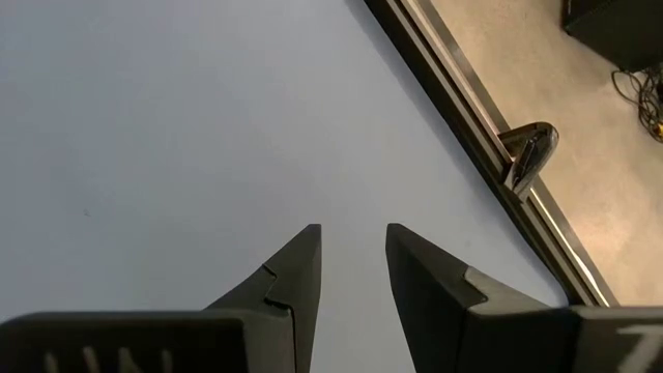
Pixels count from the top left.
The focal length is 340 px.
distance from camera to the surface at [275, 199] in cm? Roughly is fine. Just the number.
22
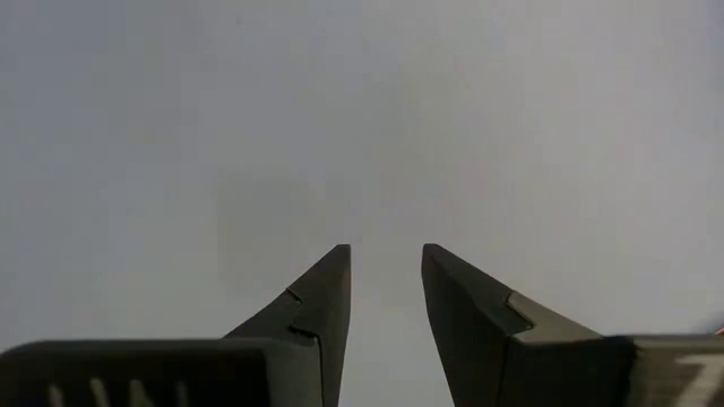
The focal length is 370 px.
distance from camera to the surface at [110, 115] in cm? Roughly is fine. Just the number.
17
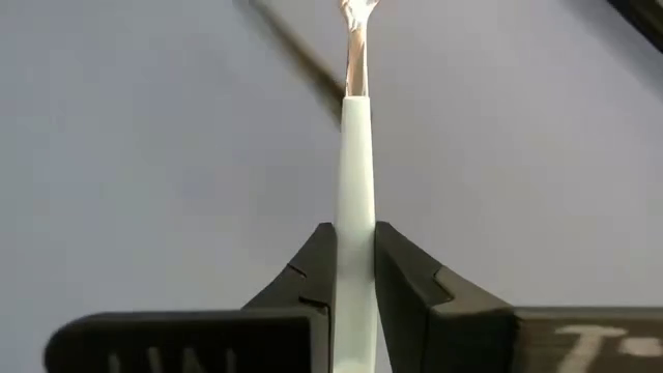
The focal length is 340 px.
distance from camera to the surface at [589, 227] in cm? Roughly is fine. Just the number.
19
